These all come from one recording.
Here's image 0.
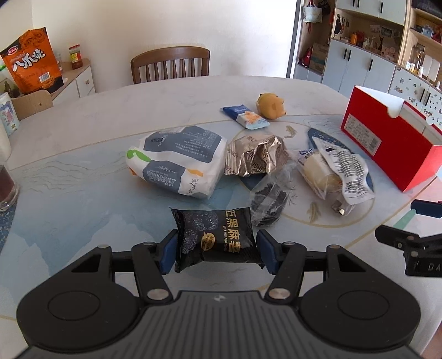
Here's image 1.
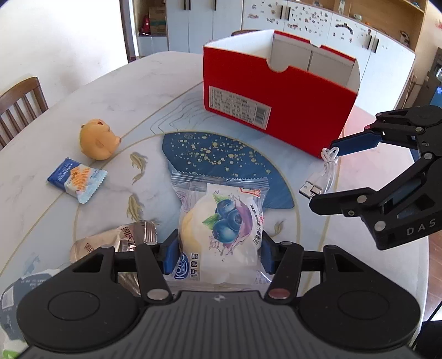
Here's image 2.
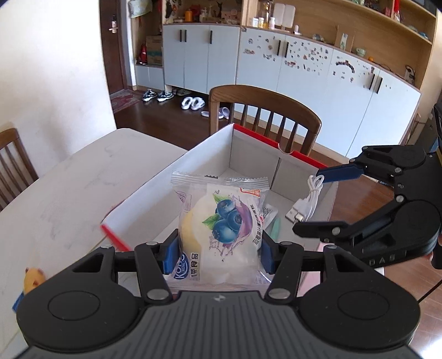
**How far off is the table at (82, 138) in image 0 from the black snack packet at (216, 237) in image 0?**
36.5 cm

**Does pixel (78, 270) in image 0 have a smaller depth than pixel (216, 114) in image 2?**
yes

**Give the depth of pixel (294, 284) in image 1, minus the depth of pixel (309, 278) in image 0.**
-10.9 cm

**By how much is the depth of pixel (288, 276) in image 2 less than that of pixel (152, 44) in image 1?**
216.5 cm

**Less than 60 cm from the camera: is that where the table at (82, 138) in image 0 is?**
yes

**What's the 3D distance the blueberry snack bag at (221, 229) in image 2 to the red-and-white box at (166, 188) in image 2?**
18.2 cm

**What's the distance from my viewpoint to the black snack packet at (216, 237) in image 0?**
12.7 cm

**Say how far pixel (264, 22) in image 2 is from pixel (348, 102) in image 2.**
105.7 cm

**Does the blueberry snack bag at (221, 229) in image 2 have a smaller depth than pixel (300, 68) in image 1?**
yes

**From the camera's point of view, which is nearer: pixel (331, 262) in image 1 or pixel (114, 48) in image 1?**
pixel (331, 262) in image 1

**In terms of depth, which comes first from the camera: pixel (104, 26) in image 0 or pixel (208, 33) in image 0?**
pixel (104, 26) in image 0

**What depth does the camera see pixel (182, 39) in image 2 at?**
180.7 cm

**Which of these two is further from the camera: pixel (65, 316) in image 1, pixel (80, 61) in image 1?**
pixel (80, 61) in image 1

